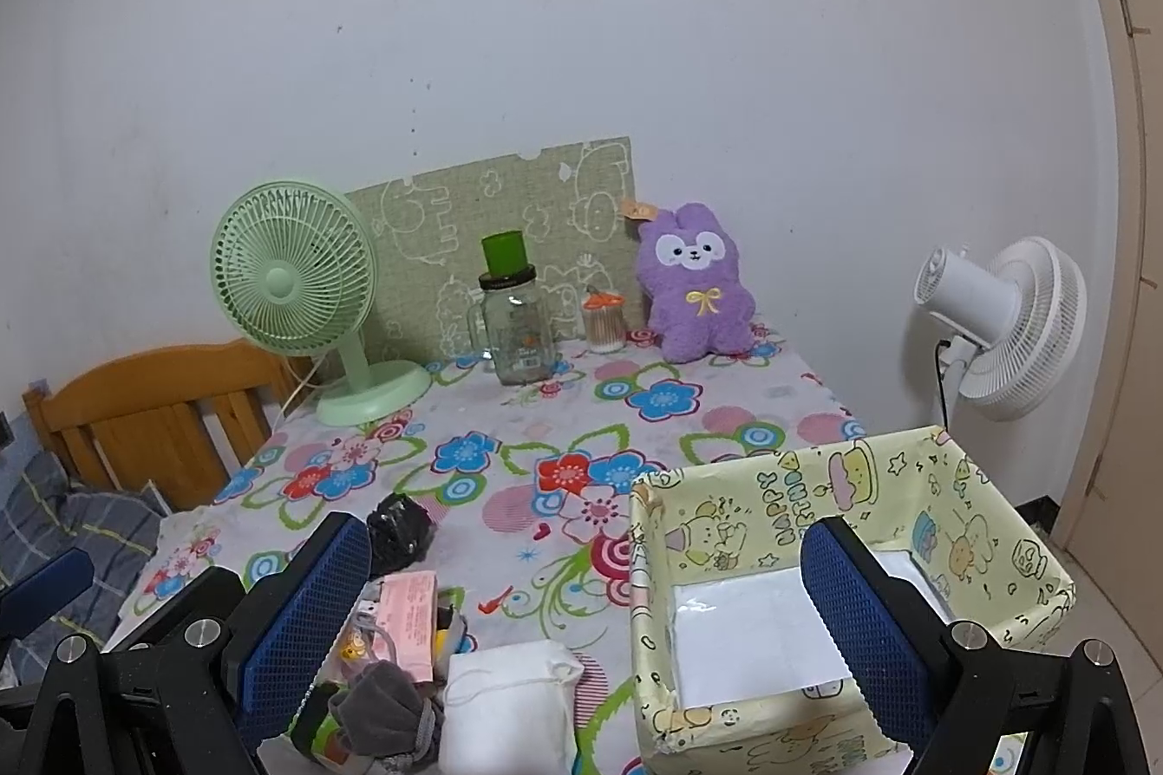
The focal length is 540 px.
Pushing the green desk fan leftward: does that bring it nearer the image centre? -> no
If a caption for this image read 'the green desk fan is on the left, the purple plush bunny is on the right', would the caption contain an error? -> no
